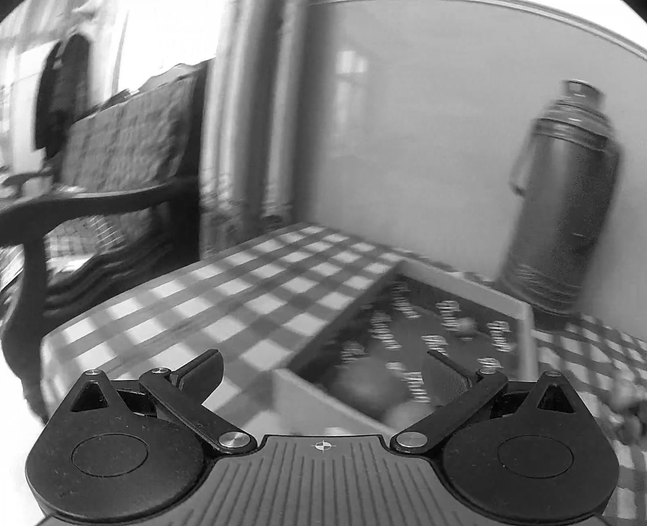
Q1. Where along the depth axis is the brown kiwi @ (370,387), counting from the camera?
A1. About 19.0 cm.

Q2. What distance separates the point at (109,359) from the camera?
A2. About 21.8 cm.

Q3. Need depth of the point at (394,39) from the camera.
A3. About 43.4 cm.

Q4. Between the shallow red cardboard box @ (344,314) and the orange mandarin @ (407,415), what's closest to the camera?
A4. The orange mandarin.

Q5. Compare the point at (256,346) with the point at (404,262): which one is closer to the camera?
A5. The point at (256,346).

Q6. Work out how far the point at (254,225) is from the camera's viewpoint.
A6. About 63.1 cm.

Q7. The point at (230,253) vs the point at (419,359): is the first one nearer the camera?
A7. No.

